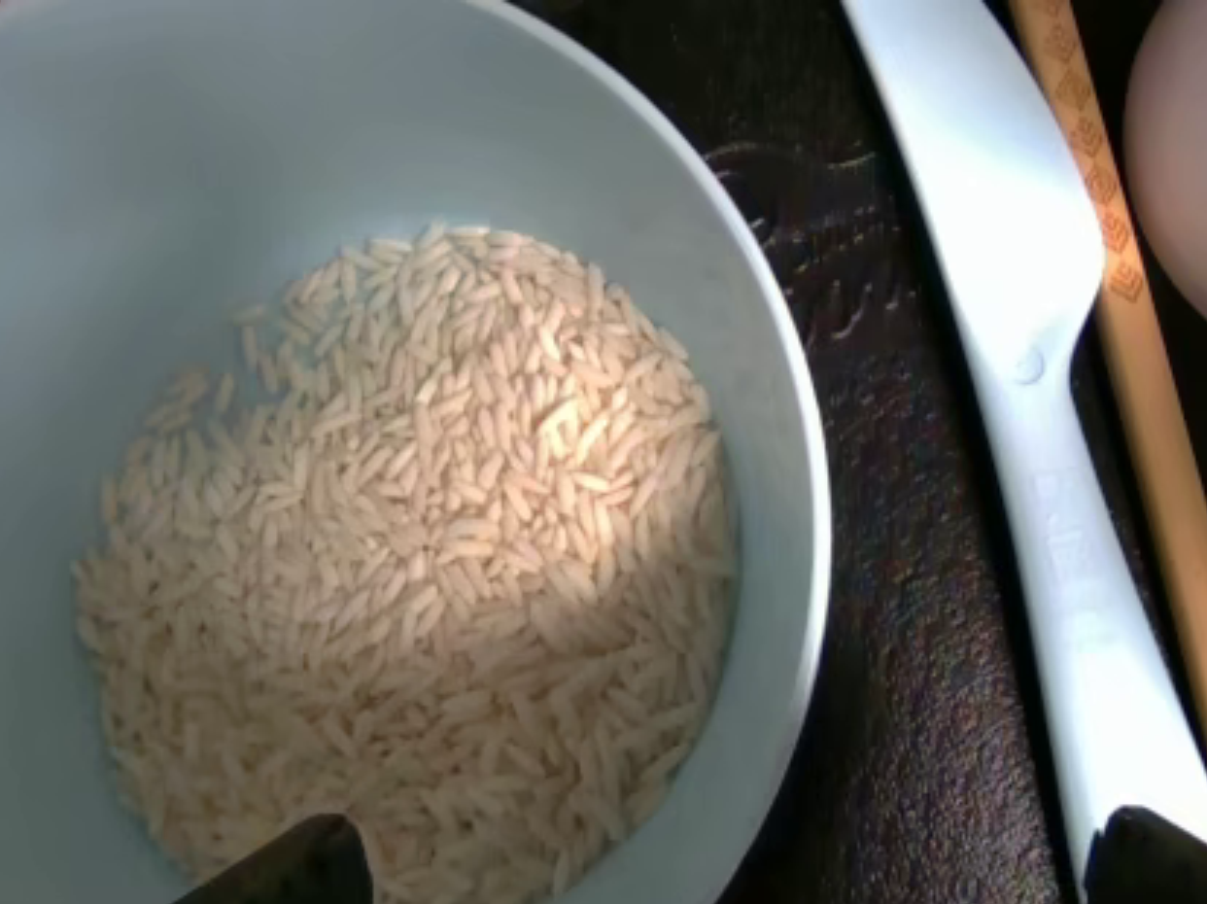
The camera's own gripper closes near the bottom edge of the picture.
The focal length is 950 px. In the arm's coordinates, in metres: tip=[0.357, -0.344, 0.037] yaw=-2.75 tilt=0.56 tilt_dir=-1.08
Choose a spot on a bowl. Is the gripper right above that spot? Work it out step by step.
Bowl: at (112, 158)
Where the gripper would land: (722, 856)
Error right in the image ≈ -0.076 m
Error up in the image ≈ 0.079 m
Image right, in the arm's axes = (cos(yaw), sin(yaw)) = (cos(-2.75), sin(-2.75)) = (-0.924, -0.382)
Image up, in the arm's axes = (-sin(yaw), cos(yaw)) = (0.382, -0.924)
Move = error right · image right + error up · image up = -0.076 · (-0.924, -0.382) + 0.079 · (0.382, -0.924) = (0.100, -0.044) m
Target = tip + move = (0.357, -0.344) + (0.100, -0.044) = (0.457, -0.388) m
Length of the move = √(0.100² + (-0.044)²) = 0.109 m
Lined up (within 0.02 m)? 0.109 ≥ 0.02, so no
